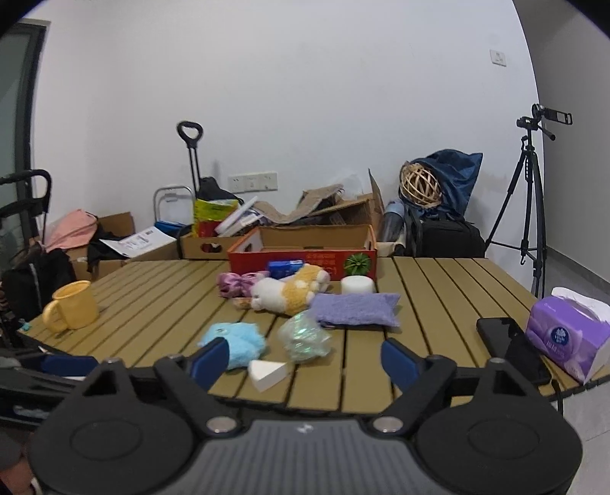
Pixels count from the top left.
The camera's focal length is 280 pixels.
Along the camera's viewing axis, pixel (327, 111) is 1131 millimetres out.
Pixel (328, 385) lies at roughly 310 millimetres from the camera.
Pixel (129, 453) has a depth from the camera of 40 millimetres.
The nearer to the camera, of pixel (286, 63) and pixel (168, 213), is pixel (286, 63).
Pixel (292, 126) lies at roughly 1184 millimetres from the camera.
